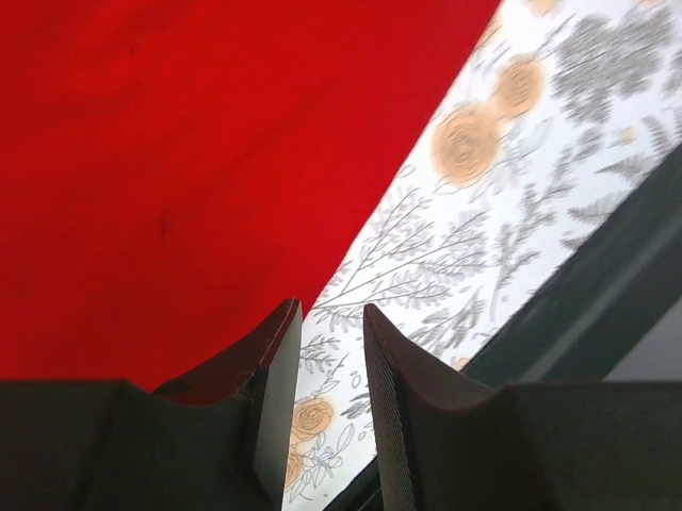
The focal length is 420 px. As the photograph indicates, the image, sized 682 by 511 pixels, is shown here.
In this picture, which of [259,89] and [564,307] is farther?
[564,307]

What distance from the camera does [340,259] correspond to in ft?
0.700

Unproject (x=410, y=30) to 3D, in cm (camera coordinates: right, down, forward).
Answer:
(3.5, -10.3, 18.5)

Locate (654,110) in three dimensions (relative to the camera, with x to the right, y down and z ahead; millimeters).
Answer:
(198, -92, 254)

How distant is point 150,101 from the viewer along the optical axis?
0.529ft

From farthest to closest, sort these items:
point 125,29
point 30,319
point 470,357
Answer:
point 470,357 > point 30,319 > point 125,29

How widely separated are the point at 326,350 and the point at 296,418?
1.79 inches

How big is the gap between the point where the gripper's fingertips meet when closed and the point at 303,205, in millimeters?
65

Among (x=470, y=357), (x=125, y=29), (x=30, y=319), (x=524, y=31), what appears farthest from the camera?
(x=470, y=357)

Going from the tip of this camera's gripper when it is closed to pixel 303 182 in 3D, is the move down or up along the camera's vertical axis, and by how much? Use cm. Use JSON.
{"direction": "up", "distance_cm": 5.3}

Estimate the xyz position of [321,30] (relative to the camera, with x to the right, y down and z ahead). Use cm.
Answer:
(-0.5, -9.5, 17.3)

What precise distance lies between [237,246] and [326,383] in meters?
0.098

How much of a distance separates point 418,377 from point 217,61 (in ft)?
0.476

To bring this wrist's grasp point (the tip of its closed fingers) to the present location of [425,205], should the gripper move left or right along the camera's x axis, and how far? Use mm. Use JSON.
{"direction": "right", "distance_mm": 51}

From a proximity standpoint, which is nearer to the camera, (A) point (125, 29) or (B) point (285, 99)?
(A) point (125, 29)

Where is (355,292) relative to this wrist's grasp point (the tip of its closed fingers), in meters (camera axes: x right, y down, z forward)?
(0.014, 0.000, 0.075)

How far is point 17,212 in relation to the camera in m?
0.159

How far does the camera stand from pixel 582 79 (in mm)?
228

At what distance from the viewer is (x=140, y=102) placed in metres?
0.160

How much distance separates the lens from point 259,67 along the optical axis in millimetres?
170

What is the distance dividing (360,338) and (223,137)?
129mm

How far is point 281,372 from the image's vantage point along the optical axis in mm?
99

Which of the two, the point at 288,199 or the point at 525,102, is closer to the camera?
the point at 288,199

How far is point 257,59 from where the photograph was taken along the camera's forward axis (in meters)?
0.169

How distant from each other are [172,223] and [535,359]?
10.05 inches

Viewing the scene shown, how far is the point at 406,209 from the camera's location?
0.218 metres

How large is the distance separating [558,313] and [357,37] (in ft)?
0.733
